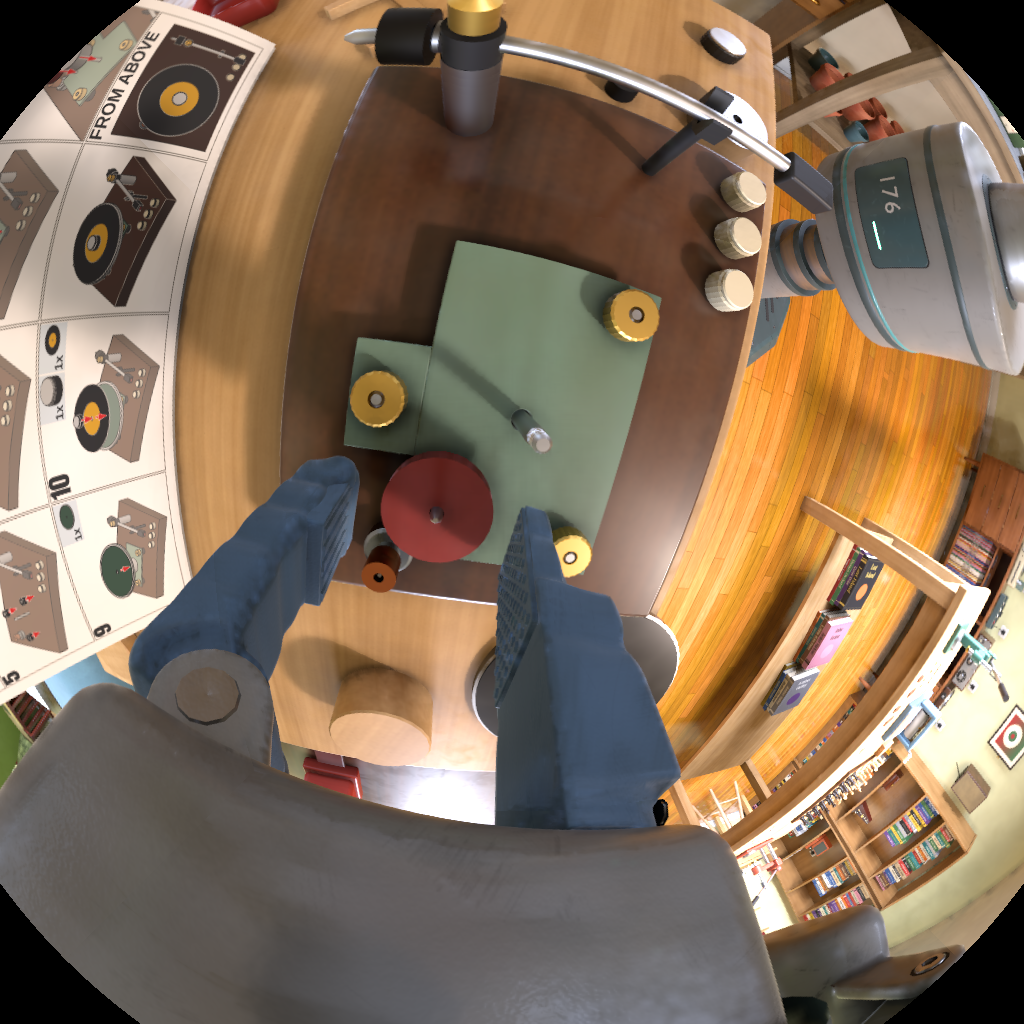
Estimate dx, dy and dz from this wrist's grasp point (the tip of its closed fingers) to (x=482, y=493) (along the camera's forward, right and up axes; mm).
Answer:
(3, -10, 18)

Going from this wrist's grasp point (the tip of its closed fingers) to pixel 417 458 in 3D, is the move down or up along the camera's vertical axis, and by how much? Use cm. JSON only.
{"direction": "up", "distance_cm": 3.2}

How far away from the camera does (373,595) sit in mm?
239

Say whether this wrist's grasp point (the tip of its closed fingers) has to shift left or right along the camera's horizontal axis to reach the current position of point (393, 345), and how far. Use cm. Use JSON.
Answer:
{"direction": "left", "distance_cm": 4.3}

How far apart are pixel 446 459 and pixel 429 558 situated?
4.3cm

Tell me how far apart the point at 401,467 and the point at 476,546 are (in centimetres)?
4.4

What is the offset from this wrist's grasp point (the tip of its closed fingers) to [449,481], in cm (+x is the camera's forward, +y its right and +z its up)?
(-0.1, -2.2, 2.3)

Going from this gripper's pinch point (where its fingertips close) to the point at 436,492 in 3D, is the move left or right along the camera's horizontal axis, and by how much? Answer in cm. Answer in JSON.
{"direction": "left", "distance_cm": 2.7}

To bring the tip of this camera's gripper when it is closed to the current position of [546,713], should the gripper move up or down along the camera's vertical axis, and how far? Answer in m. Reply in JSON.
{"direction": "down", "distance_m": 0.021}

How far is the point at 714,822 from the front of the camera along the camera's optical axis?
2.784 metres

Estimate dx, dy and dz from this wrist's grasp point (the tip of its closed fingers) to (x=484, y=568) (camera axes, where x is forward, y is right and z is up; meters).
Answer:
(0.049, -0.012, -0.018)

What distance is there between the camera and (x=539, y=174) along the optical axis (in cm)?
12.1

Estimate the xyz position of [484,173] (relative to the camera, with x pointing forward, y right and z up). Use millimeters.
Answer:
(119, -12, 147)

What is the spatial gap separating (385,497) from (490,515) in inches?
1.66

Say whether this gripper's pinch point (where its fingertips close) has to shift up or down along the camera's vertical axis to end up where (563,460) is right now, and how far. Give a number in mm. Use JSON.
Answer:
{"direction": "up", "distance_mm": 33}

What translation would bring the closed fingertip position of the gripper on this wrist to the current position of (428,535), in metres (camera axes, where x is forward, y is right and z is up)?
(0.007, -0.032, 0.002)

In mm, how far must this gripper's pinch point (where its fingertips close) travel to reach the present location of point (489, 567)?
53

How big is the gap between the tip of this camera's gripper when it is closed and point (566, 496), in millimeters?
37

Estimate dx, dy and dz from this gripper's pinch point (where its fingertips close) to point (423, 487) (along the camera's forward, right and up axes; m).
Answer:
(-0.001, -0.032, 0.021)

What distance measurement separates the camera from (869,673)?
2.107 meters
